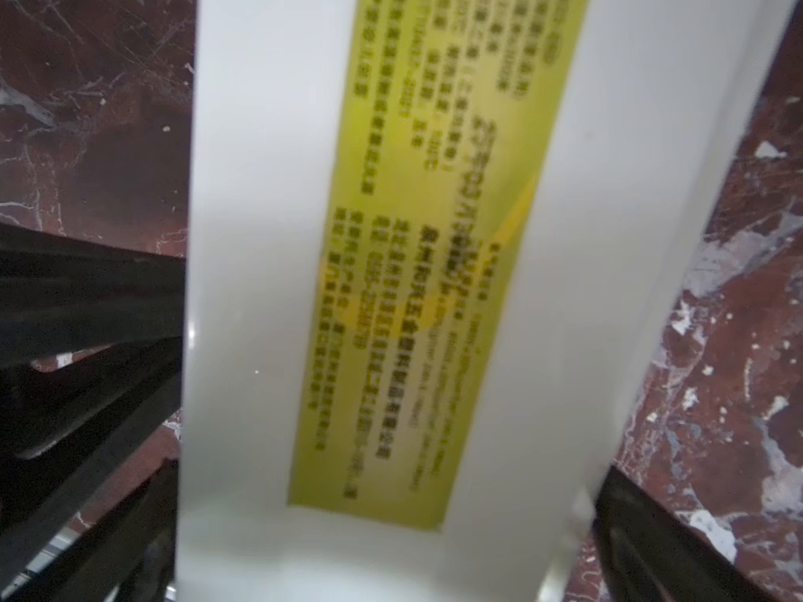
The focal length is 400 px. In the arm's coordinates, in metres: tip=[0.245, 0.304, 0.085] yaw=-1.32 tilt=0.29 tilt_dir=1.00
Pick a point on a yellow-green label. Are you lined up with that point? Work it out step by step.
Yellow-green label: pixel (442, 202)
Spot straight below the gripper: (425, 331)
Gap right in the picture ≈ 0.012 m
Gap up in the picture ≈ 0.064 m
Picture right, in the arm's axes = (cos(yaw), sin(yaw)) = (cos(-1.32), sin(-1.32)) = (0.248, -0.969)
Picture up, in the arm's axes = (-sin(yaw), cos(yaw)) = (0.969, 0.248)
Move = gap right × picture right + gap up × picture up = 0.012 × (0.248, -0.969) + 0.064 × (0.969, 0.248) = (0.065, 0.004) m
Goal = tip + move = (0.245, 0.304) + (0.065, 0.004) = (0.310, 0.308) m
Length of the move = √(0.065² + 0.004²) = 0.065 m
Lined up (within 0.02 m)? 0.065 ≥ 0.02, so no
